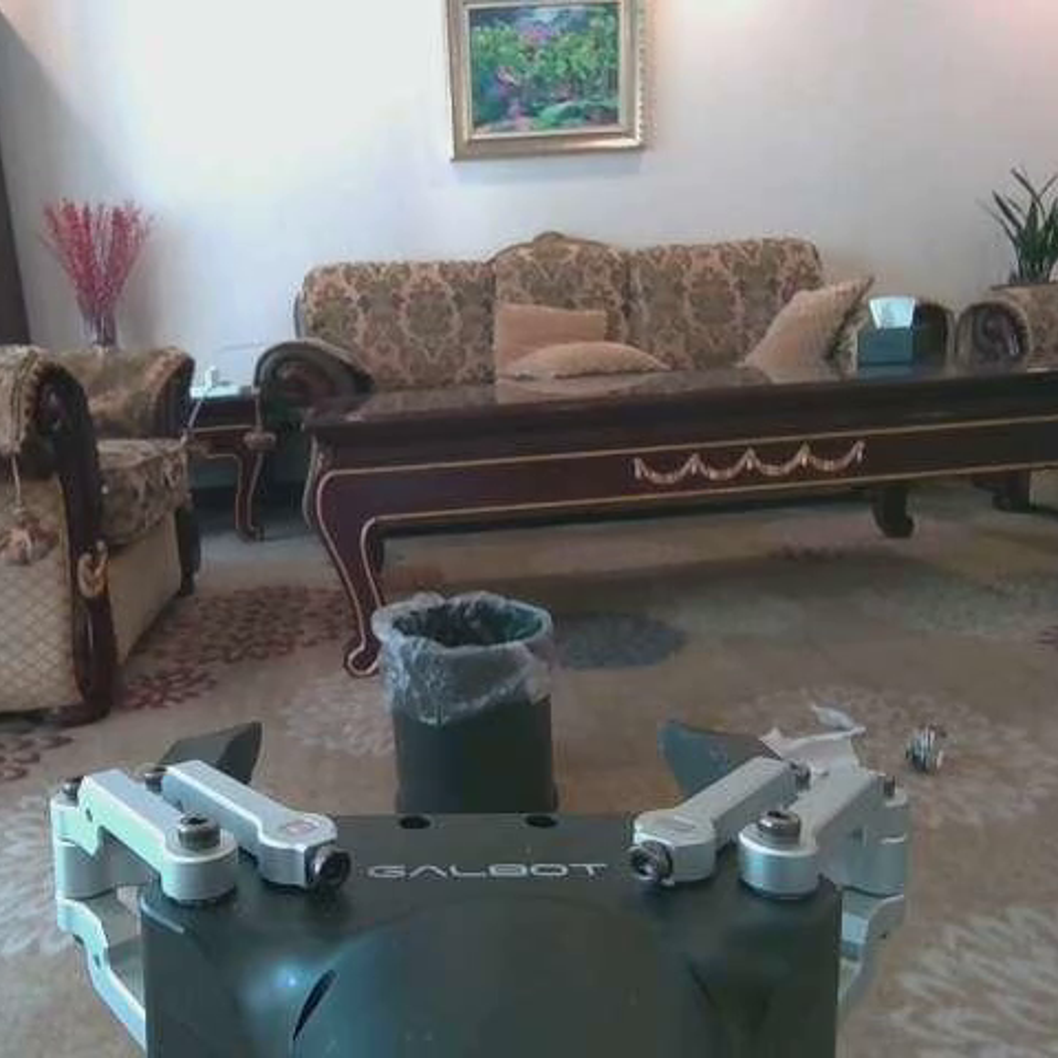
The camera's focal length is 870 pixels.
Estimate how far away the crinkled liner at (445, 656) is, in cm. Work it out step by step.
Actual size ≈ 22.4 cm
Opposite edges: (381, 669), (552, 635)
Size in the image = √((552 - 381)² + (669 - 635)²) = 174 px
Distance from the camera = focal length · actual size / size in the image = 870 · 22.4 / 174 = 112.0 cm
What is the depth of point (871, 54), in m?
3.565
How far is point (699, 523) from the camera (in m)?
2.837
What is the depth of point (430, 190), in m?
3.604
